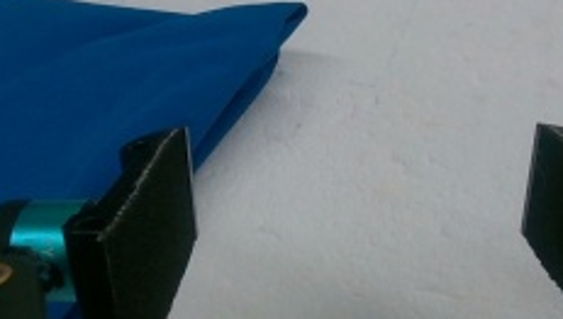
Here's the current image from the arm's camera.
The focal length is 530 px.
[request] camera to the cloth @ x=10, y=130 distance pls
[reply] Roughly 8.1 in.
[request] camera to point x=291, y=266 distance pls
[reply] Roughly 5.9 in.
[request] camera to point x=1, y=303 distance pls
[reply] Roughly 2.4 in.
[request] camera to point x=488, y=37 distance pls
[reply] Roughly 7.9 in.
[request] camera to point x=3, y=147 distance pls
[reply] Roughly 7.9 in.
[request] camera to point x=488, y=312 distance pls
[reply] Roughly 5.2 in.
